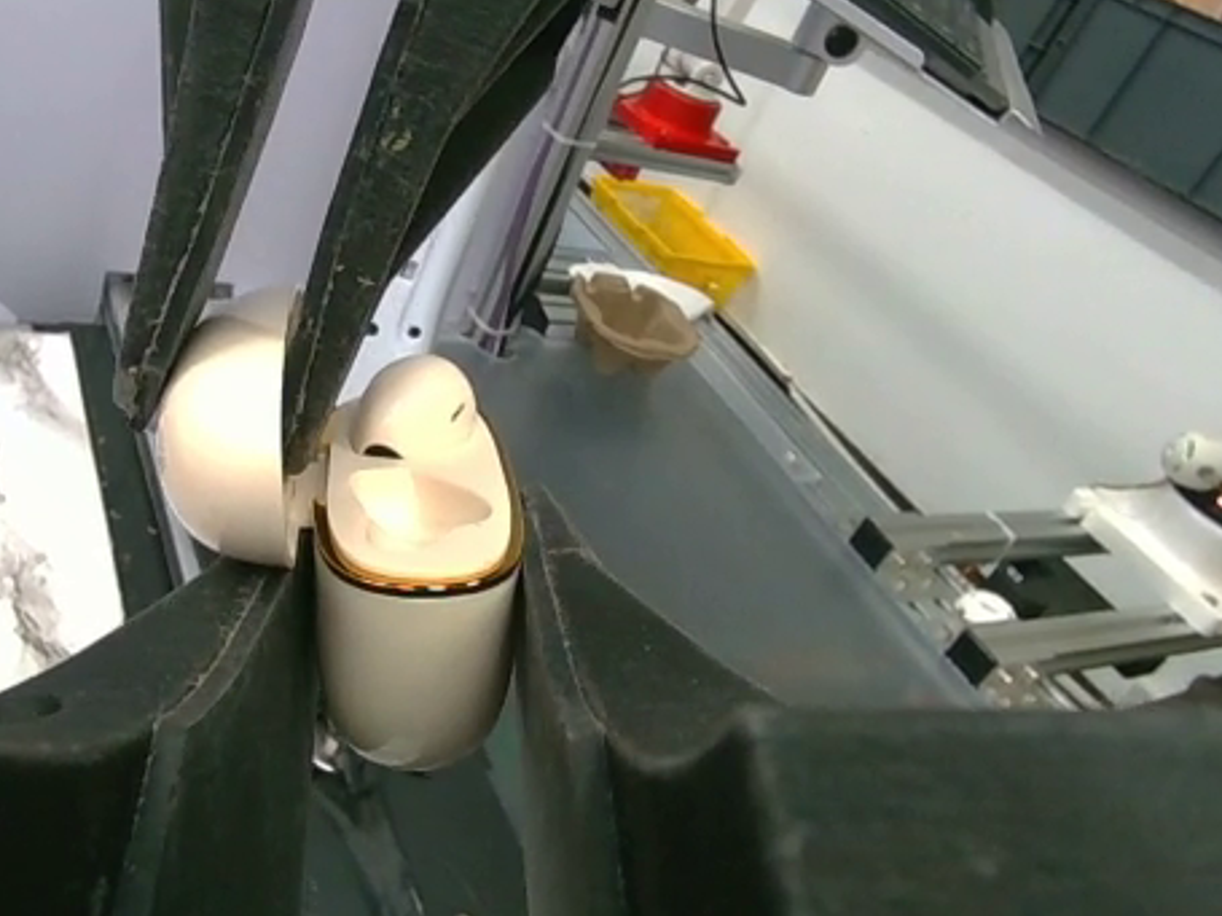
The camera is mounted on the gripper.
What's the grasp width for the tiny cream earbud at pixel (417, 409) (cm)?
around 1.5 centimeters
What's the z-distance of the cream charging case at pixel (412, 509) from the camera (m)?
around 0.117 meters
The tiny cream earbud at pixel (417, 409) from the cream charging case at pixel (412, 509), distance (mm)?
around 15 millimeters
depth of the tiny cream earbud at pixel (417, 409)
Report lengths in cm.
around 12.8 centimeters
